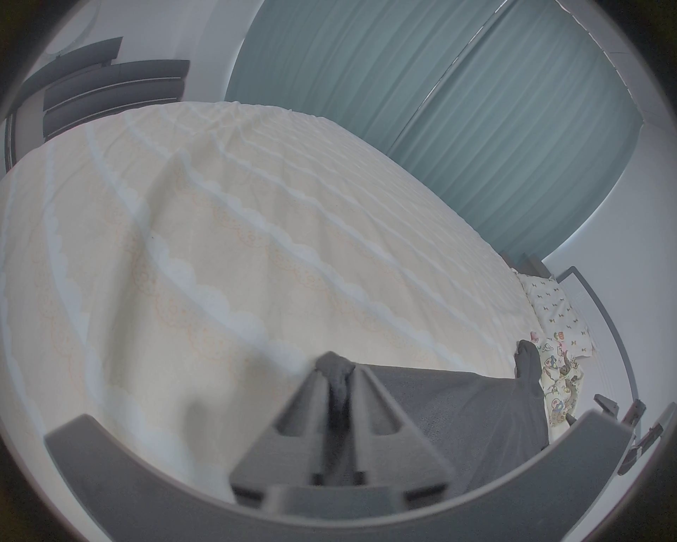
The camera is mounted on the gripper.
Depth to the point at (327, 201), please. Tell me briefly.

Looks like 23.7 cm.

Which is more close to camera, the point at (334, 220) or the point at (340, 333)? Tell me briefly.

It looks like the point at (340, 333) is nearer.

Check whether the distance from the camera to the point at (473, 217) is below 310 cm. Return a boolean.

true

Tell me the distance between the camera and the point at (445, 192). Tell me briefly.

I'd say 122.7 cm.

